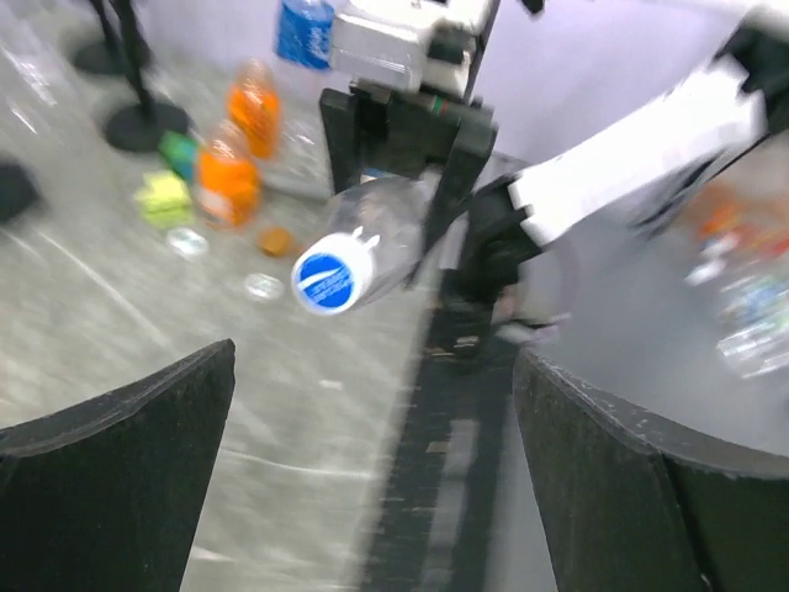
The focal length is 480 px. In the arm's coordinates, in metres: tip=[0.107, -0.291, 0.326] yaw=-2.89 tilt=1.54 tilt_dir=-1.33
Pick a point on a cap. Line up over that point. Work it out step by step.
Cap: at (333, 274)
Where the gripper would land: (284, 546)
Error right in the picture ≈ -0.013 m (as if seen from straight overhead; perspective puts the point's pixel right of the landing spot)
Error up in the picture ≈ 0.050 m
Picture right, in the arm's axes = (cos(yaw), sin(yaw)) = (cos(-2.89), sin(-2.89)) = (-0.969, -0.249)
Picture up, in the arm's axes = (-sin(yaw), cos(yaw)) = (0.249, -0.969)
Move = error right · picture right + error up · picture up = -0.013 · (-0.969, -0.249) + 0.050 · (0.249, -0.969) = (0.025, -0.045) m
Goal = tip + move = (0.107, -0.291) + (0.025, -0.045) = (0.132, -0.336) m
Length of the move = √(0.025² + (-0.045)²) = 0.051 m
Lined up before the move (within 0.02 m)? 0.051 ≥ 0.02, so no
